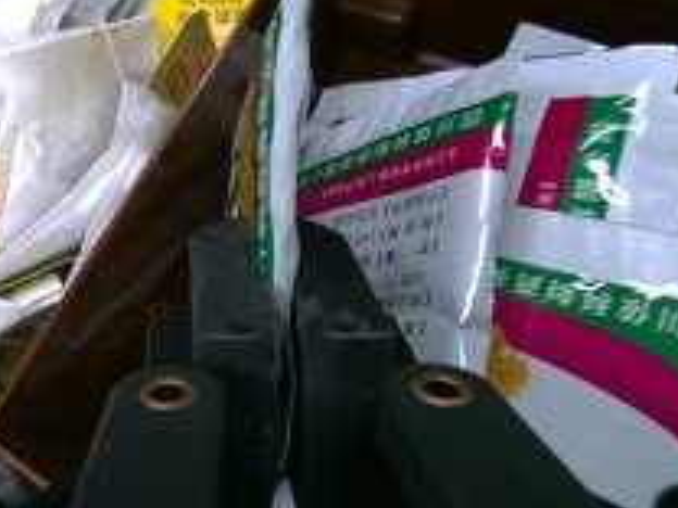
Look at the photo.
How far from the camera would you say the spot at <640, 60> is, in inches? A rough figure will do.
5 inches

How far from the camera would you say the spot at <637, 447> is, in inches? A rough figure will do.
4 inches

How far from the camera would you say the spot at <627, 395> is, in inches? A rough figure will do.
4 inches

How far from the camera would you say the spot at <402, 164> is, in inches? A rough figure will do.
5 inches

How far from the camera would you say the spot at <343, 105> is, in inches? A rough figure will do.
6 inches

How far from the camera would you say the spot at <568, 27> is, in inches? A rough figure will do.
6 inches

